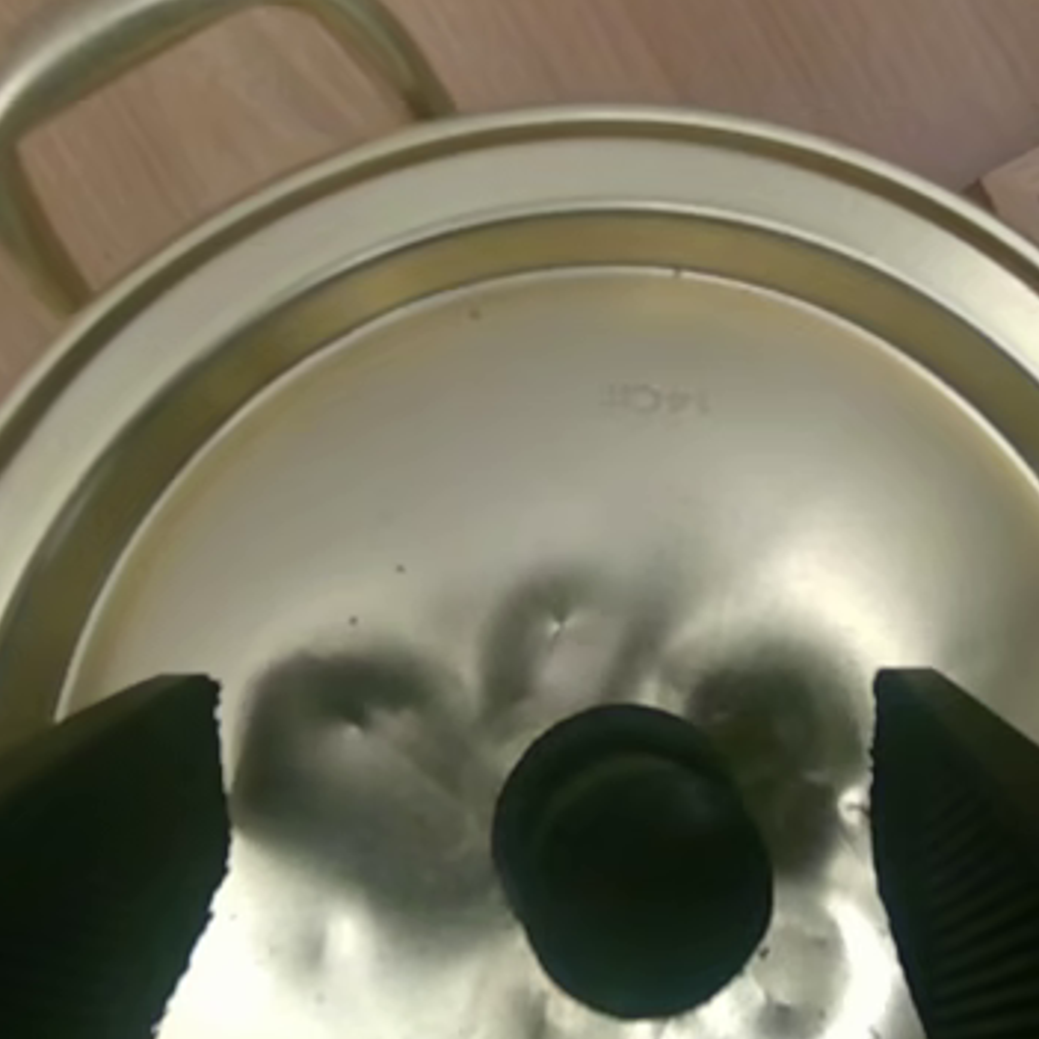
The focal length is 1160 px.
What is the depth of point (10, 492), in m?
0.127
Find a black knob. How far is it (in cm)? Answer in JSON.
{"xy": [634, 859], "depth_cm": 10.5}
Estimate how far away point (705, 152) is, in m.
0.142
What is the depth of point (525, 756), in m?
0.125
